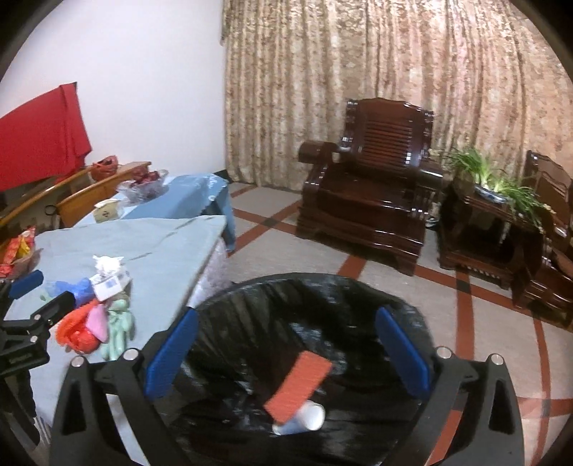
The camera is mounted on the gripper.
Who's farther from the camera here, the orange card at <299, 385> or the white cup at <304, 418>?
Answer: orange card
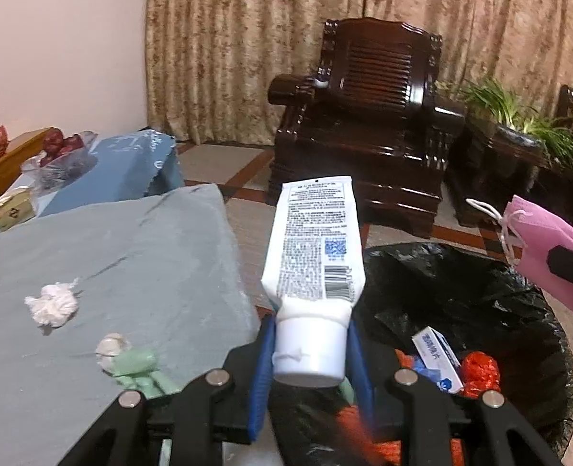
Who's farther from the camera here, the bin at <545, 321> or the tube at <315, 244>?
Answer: bin
